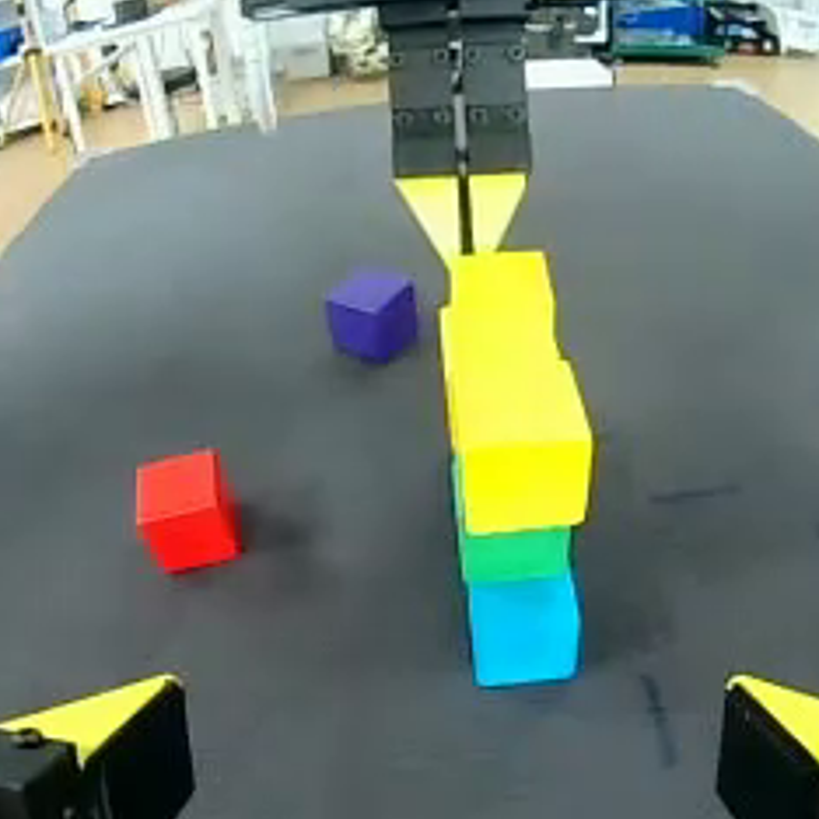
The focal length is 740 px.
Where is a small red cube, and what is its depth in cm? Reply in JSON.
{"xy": [190, 526], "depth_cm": 24.1}
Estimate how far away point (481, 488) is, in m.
0.173
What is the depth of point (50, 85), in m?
3.307
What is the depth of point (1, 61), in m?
3.192
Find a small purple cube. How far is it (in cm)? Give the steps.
Location: (369, 313)
Opposite edges: (371, 271), (371, 362)
Size in the image = 362 - 271 = 91 px
True size ≈ 4.3 cm
Depth = focal length × true size / size in the image = 740 × 4.3 / 91 = 35.0 cm
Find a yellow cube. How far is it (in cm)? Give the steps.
Location: (516, 418)
Opposite edges: (514, 358), (531, 529)
Size in the image = √((531 - 514)² + (529 - 358)²) = 172 px
True size ≈ 4.3 cm
Depth = focal length × true size / size in the image = 740 × 4.3 / 172 = 18.5 cm
